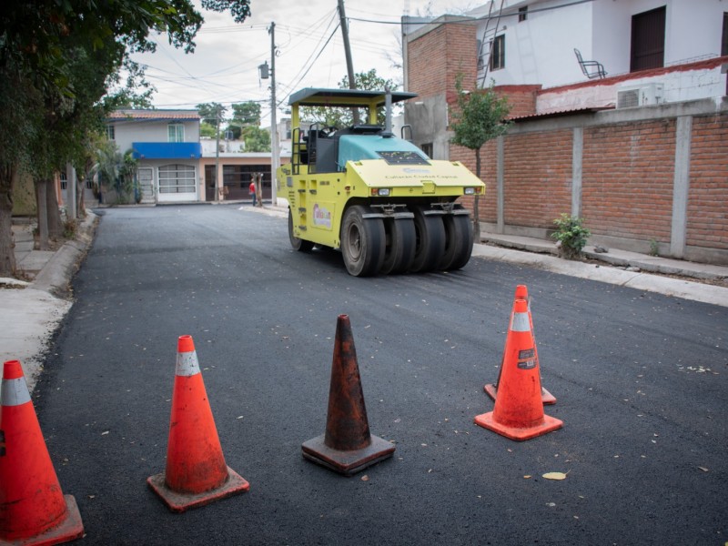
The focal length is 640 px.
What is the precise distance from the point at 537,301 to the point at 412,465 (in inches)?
201

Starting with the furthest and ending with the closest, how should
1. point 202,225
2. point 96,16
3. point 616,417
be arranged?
point 202,225
point 96,16
point 616,417

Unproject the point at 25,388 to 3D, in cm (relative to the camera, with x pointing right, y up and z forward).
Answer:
(-167, -57, 316)

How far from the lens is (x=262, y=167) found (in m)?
51.2

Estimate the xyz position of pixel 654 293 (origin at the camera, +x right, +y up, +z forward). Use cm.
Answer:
(407, -29, 898)

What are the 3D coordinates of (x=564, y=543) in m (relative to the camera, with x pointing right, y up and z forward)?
(0.93, -1.26, 2.99)

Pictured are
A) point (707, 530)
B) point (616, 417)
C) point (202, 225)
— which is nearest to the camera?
point (707, 530)

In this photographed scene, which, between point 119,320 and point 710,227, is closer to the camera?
point 119,320

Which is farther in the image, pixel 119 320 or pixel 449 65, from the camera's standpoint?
pixel 449 65

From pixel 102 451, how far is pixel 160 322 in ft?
12.1

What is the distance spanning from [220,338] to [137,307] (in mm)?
2343

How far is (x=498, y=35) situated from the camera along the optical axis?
84.0 feet

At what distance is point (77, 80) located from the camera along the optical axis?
12734 millimetres

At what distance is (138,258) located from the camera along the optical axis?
1375 cm

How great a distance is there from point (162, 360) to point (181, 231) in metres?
14.8

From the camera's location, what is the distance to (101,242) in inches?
699

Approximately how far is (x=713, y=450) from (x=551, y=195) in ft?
34.1

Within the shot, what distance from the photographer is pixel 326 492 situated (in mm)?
3514

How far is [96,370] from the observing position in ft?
18.8

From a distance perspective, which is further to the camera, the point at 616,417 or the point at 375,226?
the point at 375,226

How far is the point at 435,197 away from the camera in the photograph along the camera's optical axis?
1115 centimetres

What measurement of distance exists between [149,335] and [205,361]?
1.40m

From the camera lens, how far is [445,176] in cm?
1067
